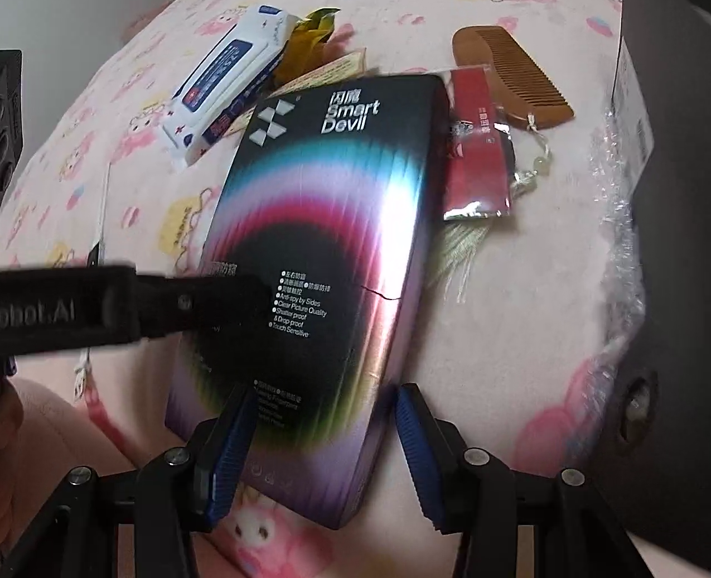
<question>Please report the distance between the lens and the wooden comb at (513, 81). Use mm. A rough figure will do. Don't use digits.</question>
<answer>One hundred fifty-six millimetres.</answer>
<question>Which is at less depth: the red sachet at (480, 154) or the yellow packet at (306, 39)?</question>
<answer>The red sachet.</answer>
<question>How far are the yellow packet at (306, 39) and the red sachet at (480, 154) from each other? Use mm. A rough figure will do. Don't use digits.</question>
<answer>One hundred eighty millimetres.</answer>
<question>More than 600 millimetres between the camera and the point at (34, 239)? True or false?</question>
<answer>False.</answer>
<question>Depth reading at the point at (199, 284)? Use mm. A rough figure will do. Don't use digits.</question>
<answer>One hundred five millimetres.</answer>
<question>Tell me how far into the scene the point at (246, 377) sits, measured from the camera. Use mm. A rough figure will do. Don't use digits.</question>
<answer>One hundred twenty-four millimetres.</answer>
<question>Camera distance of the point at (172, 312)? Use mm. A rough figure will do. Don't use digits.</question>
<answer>Ninety-two millimetres.</answer>
